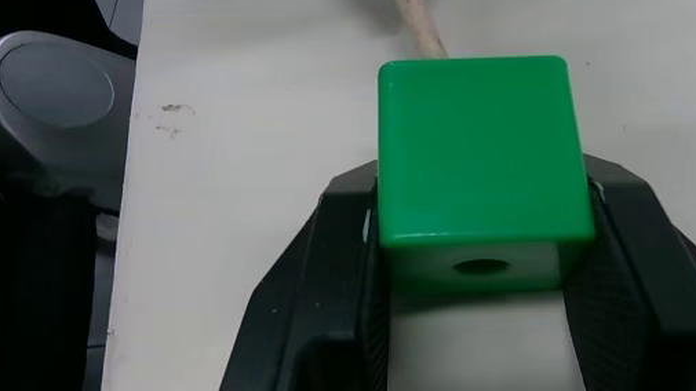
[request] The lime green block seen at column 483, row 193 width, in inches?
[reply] around 1.1 in
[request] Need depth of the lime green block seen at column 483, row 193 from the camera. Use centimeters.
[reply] around 7.1 cm
